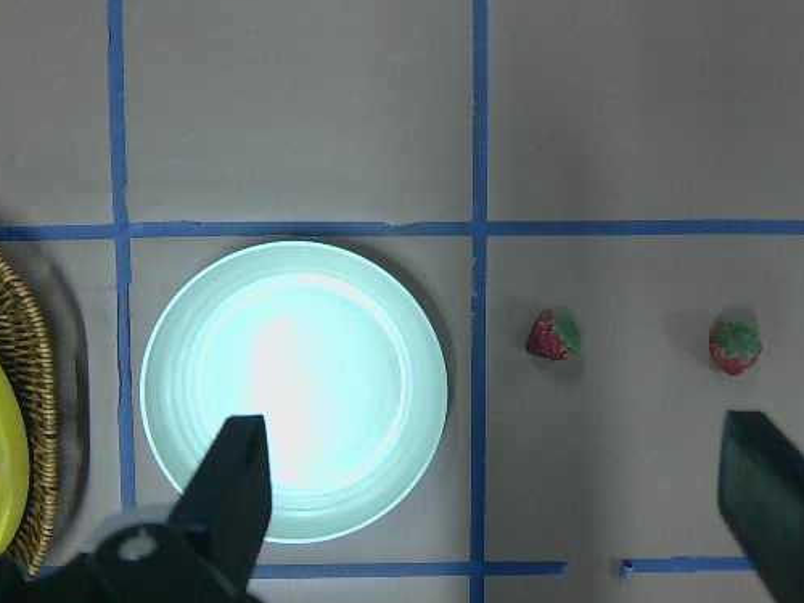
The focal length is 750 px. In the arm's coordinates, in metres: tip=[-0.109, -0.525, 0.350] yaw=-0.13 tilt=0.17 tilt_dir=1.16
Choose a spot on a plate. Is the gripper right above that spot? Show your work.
Plate: at (299, 333)
Spot straight below the gripper: (444, 291)
Gap right in the picture: about -0.096 m
Gap up in the picture: about -0.027 m
Picture right, in the arm's axes = (cos(yaw), sin(yaw)) = (cos(-0.13), sin(-0.13)) = (0.992, -0.130)
Picture up, in the arm's axes = (-sin(yaw), cos(yaw)) = (0.130, 0.992)
Move = gap right * picture right + gap up * picture up = -0.096 * (0.992, -0.130) + (-0.027) * (0.130, 0.992) = (-0.099, -0.014) m
New position = tip + move = (-0.109, -0.525) + (-0.099, -0.014) = (-0.208, -0.539) m
Distance to move = sqrt((-0.099)^2 + (-0.014)^2) = 0.100 m
Lined up (within 0.02 m)? 0.100 >= 0.02, so no
